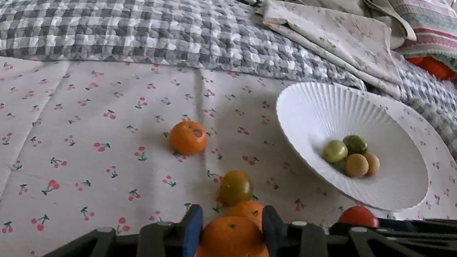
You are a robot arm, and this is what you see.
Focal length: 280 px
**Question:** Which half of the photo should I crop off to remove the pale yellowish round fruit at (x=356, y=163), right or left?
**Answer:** Right

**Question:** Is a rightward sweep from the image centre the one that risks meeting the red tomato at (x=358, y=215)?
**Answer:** Yes

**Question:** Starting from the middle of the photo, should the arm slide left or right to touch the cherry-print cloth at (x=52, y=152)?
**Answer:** Left

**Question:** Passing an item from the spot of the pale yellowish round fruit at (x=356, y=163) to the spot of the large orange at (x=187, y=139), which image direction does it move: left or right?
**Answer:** Left

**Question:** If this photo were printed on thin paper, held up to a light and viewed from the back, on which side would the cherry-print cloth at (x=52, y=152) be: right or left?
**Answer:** Right

